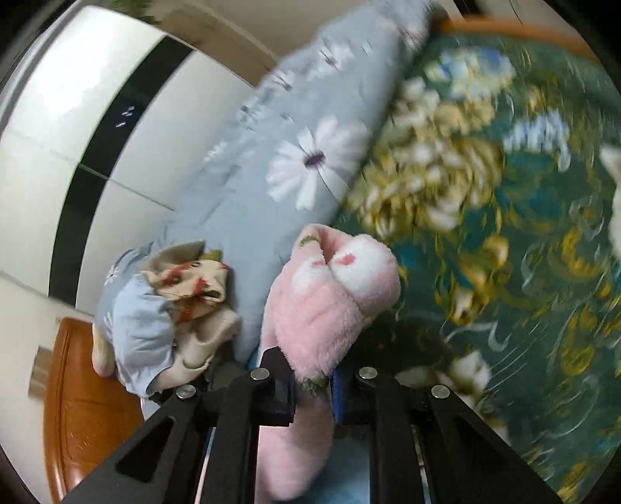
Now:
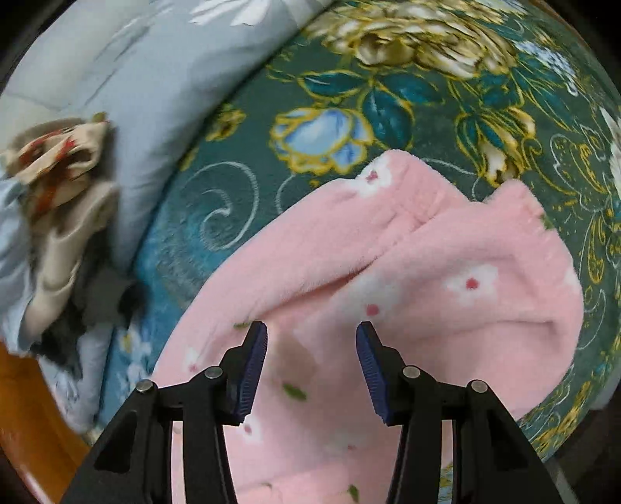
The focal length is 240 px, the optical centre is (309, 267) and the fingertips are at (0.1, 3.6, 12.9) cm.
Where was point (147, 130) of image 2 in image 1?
[255, 285]
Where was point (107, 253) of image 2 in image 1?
[231, 354]
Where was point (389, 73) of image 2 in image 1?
[395, 245]
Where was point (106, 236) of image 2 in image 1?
[231, 344]
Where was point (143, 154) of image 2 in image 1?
[255, 300]
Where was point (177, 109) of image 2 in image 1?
[272, 276]
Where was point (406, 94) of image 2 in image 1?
[404, 261]
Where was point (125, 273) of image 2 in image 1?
[242, 365]
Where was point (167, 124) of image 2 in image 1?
[266, 285]
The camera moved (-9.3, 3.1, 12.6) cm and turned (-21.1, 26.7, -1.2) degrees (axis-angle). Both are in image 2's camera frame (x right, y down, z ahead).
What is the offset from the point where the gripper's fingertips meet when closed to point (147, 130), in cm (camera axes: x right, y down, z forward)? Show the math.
Same point in image 1: (255, 285)
Lens distortion: too large to triangulate
Estimated depth ~ 16.4 cm
Right of the camera ~ -15.8 cm
Down from the camera ~ -13.3 cm
Offset = (right, down, depth) - fingertips = (-15.8, -13.3, 16.4) - (0.1, 3.6, 12.9) = (-15.9, -16.9, 3.5) cm
Between the fingers? no
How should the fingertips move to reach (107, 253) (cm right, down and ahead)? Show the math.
Same point in image 1: (231, 354)
Lens distortion: too large to triangulate
Estimated depth ~ 18.3 cm
Right of the camera ~ -21.1 cm
Down from the camera ~ -1.4 cm
Offset = (right, down, depth) - fingertips = (-21.1, -1.4, 18.3) - (0.1, 3.6, 12.9) = (-21.2, -5.0, 5.4) cm
Between the fingers? no
